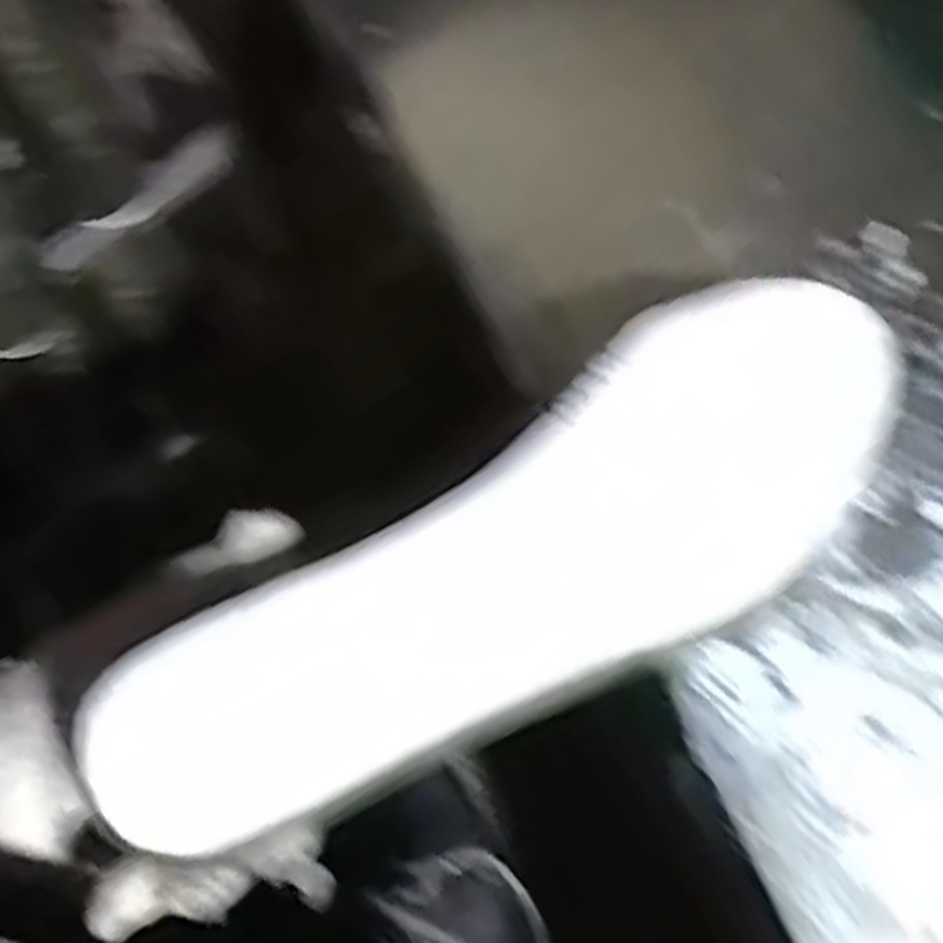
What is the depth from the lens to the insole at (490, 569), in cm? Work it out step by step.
Edges: (123, 843), (893, 331)
Physical span across the line of sight ~ 26.5 cm
Span in the image = sqrt((893 - 123)**2 + (843 - 331)**2) = 925 px
Focal length ~ 1100 px
Distance from the camera = focal length * physical span / span in the image = 1100 * 26.5 / 925 = 31.5 cm
